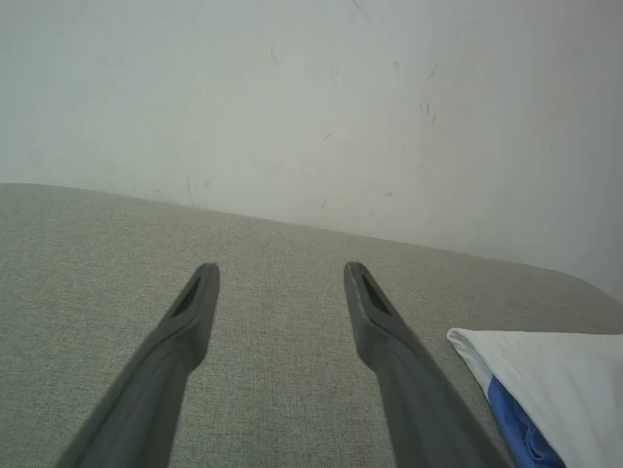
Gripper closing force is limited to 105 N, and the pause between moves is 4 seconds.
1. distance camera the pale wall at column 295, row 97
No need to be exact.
51 centimeters.
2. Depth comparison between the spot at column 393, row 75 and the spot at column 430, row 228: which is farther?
The spot at column 430, row 228.
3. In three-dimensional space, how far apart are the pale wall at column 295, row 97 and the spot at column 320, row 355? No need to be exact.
41 centimeters.
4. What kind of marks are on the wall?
Small dark scuffs and scratches
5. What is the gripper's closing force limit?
The closing force limit is 105 N.
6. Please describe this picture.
Two dark gripper fingers point over a woven grey-brown surface in front of a pale wall, with some white and blue cloth at the lower right.
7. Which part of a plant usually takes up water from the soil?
The roots
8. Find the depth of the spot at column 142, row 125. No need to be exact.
50 centimeters.
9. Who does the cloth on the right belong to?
The photo can't show who owns it.
